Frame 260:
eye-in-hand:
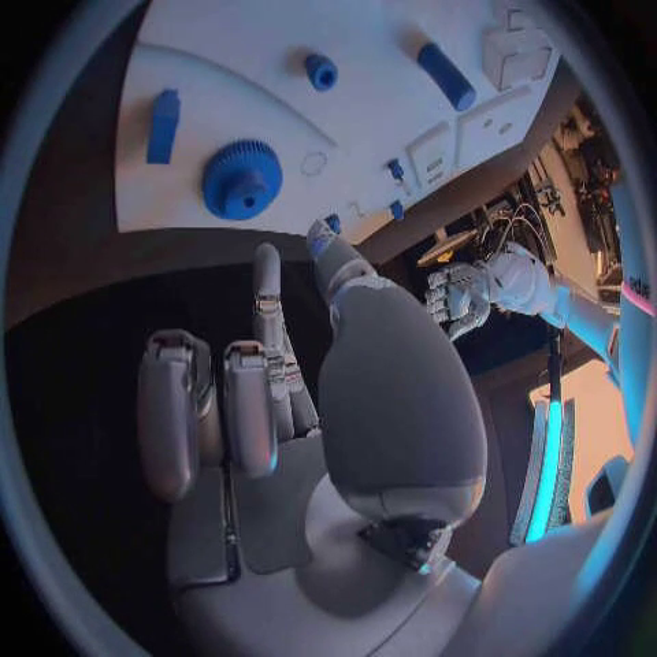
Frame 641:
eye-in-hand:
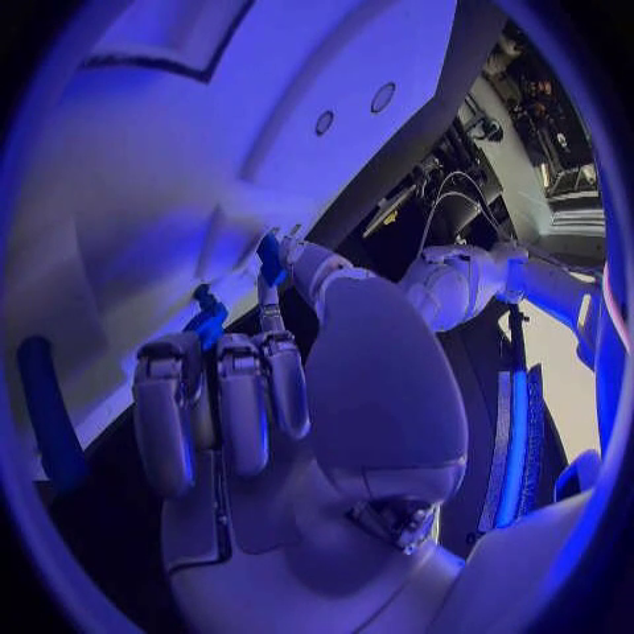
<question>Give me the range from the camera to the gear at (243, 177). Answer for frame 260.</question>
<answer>It's about 102 mm away.</answer>
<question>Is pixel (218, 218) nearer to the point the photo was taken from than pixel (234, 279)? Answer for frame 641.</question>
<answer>yes</answer>
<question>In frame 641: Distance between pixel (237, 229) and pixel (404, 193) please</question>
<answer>Roughly 1547 mm.</answer>
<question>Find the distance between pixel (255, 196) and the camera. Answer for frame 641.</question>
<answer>The camera is 93 mm from pixel (255, 196).</answer>
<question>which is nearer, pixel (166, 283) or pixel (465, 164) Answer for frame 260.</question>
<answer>Going with pixel (166, 283).</answer>
